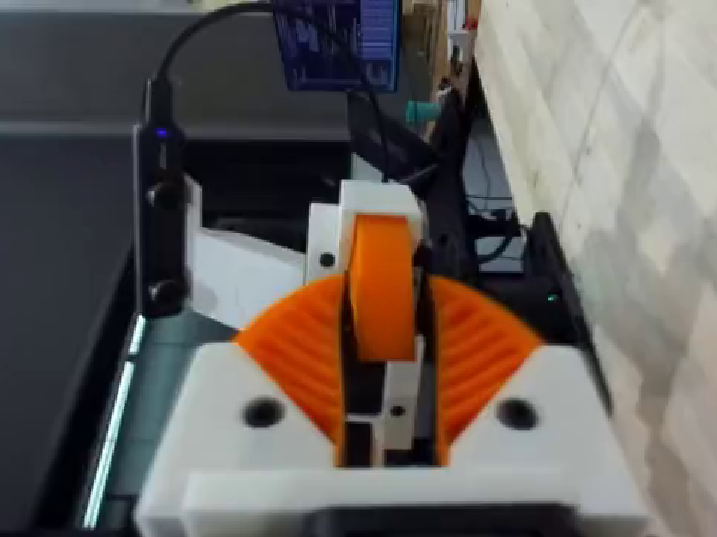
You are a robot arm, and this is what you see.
Query: Any idea how far point x=206, y=118 is from point x=36, y=288?
(a) 157 cm (b) 409 cm (c) 253 cm
Result: (a)
Query: What distance is point x=206, y=118 from the camera at?
(a) 378 cm (b) 231 cm (c) 86 cm (d) 141 cm
Result: (a)
Query: depth of point x=139, y=364
(a) 1553 cm (b) 712 cm (c) 326 cm
Result: (c)
